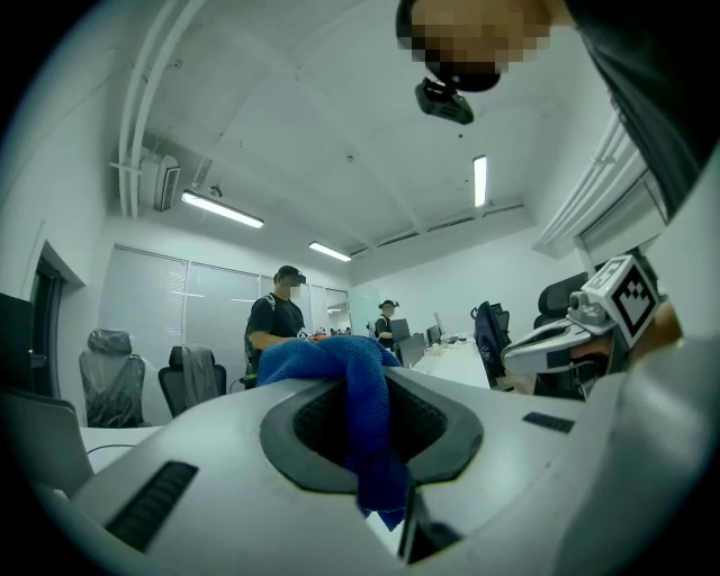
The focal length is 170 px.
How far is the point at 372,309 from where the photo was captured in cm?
442.4

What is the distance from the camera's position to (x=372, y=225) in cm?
385.5

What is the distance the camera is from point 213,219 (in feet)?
6.949

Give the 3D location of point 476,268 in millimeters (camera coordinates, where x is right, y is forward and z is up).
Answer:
(2555, 3375, 416)

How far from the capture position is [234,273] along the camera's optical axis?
231.8cm

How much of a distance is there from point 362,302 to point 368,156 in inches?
134.27

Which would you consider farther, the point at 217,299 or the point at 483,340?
the point at 217,299

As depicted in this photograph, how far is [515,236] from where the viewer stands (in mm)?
2982

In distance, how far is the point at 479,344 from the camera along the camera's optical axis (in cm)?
128.7

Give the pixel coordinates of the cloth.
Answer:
(343, 361)

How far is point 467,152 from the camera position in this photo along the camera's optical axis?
1981 millimetres

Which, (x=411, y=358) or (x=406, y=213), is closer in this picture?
(x=411, y=358)

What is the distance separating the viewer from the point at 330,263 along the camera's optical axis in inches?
170.45

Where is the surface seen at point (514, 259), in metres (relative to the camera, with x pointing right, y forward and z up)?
(3.338, 2.961, 0.605)

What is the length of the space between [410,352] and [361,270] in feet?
11.872

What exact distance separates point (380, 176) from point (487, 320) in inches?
94.03

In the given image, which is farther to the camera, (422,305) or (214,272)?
(422,305)

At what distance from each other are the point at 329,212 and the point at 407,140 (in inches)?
73.57
